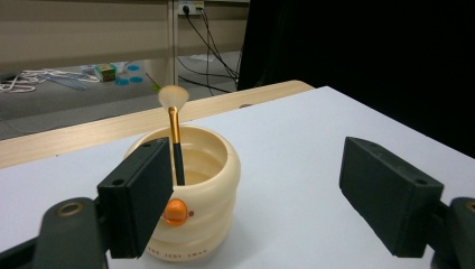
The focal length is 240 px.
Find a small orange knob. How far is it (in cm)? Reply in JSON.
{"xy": [176, 212], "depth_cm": 17.6}
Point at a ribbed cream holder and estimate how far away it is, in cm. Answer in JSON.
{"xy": [191, 198], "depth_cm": 17.8}
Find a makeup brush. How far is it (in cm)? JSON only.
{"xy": [175, 135], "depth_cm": 23.0}
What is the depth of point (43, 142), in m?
0.371
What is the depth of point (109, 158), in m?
0.332
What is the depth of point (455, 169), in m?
0.414
